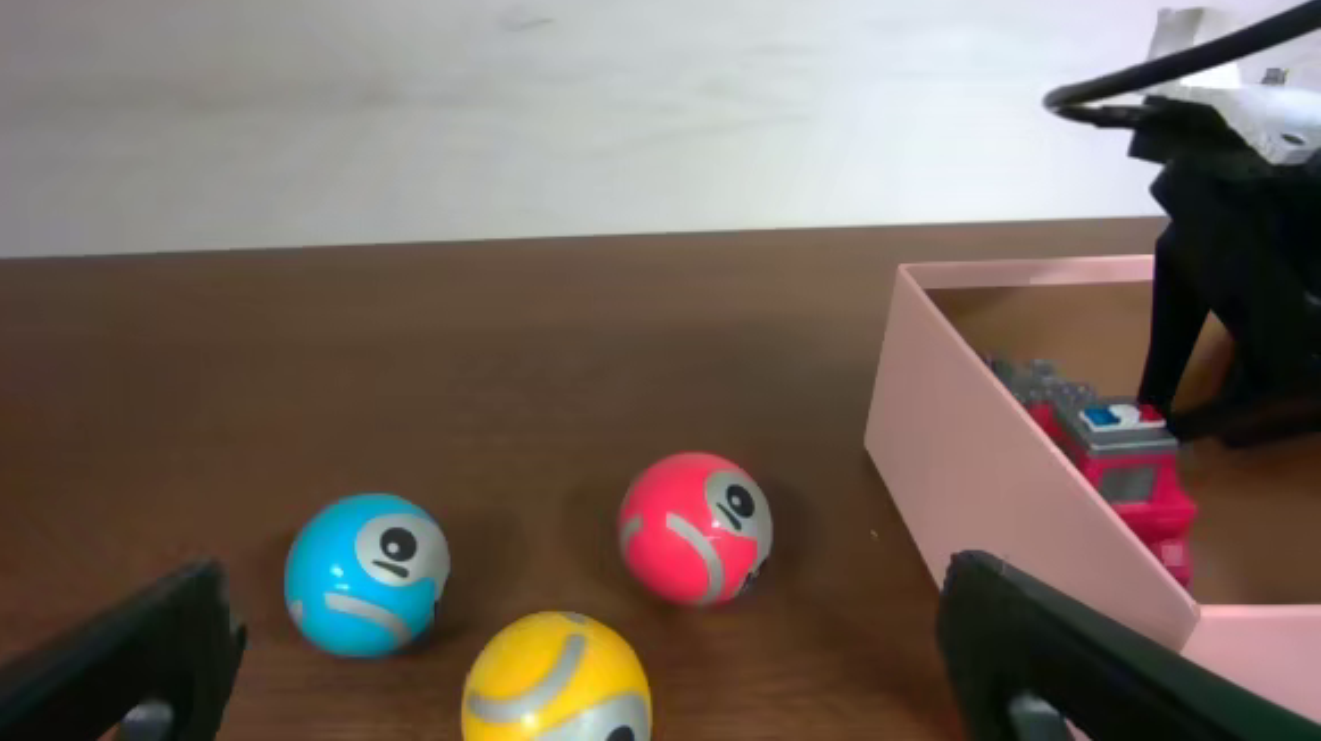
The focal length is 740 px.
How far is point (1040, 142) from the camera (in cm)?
58.8
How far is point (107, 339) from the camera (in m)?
0.503
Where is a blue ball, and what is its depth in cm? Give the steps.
Pixel: (369, 562)
Opposite edges: (367, 494), (367, 655)
Apparent span = 655 - 494 = 161 px
Actual span ~ 5.5 cm
Distance = focal length * actual span / apparent span = 740 * 5.5 / 161 = 25.3 cm
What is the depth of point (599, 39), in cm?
54.6
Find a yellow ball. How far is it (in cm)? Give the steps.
Pixel: (555, 687)
Opposite edges: (469, 676), (644, 676)
Apparent span = 644 - 469 = 175 px
Actual span ~ 5.3 cm
Distance = focal length * actual span / apparent span = 740 * 5.3 / 175 = 22.4 cm
